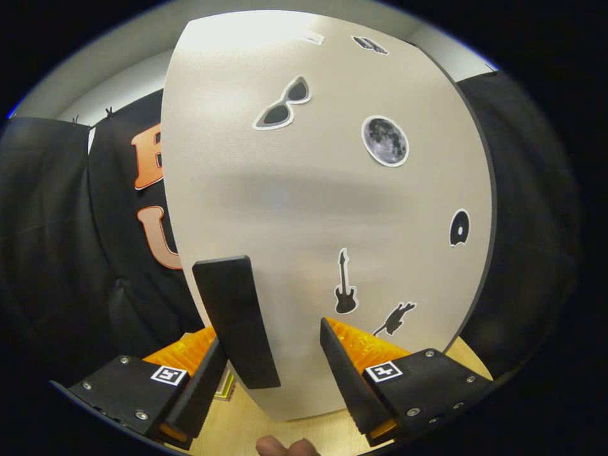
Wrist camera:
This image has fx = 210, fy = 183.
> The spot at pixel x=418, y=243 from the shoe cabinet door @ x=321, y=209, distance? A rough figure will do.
Roughly 9 centimeters
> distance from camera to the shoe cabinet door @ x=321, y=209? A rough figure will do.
Roughly 13 centimeters
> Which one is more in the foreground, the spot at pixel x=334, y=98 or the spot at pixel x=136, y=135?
The spot at pixel x=334, y=98
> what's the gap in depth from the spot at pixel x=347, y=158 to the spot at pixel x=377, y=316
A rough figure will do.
Roughly 3 centimeters
